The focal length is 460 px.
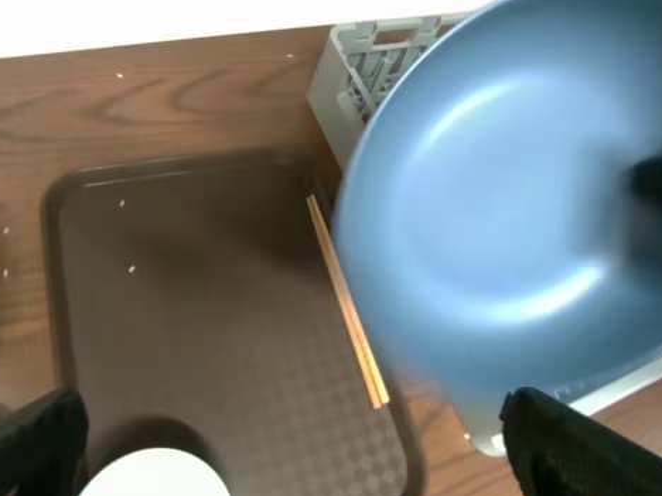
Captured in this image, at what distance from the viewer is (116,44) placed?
566mm

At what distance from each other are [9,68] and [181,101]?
201mm

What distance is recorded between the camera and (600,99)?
0.231 meters

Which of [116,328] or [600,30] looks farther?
[116,328]

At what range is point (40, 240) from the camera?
43.3 cm

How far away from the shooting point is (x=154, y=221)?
47.4 centimetres

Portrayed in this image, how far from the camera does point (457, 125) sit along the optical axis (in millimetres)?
226

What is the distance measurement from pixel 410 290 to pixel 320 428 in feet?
0.810

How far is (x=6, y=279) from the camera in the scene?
40.9 cm

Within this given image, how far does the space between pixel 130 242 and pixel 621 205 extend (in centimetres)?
41.3

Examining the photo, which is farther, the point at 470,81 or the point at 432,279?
the point at 432,279

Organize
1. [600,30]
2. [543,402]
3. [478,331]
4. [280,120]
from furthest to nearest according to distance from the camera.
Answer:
[280,120] → [478,331] → [600,30] → [543,402]

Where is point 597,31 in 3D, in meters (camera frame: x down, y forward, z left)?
(-0.096, 0.211, -0.118)

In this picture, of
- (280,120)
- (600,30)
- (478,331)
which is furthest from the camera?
(280,120)

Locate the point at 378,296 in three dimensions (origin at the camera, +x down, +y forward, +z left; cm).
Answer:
(2.3, 22.5, -2.2)

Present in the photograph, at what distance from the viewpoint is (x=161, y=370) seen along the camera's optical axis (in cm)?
41.2

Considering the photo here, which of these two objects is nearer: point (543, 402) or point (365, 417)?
point (543, 402)

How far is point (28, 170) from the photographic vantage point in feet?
1.517

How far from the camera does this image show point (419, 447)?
44.2 cm

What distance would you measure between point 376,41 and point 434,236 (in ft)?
1.404

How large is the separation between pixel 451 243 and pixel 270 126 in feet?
1.277

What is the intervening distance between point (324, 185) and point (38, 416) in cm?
49.1

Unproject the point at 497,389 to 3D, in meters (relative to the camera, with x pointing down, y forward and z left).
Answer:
(0.069, 0.230, -0.081)
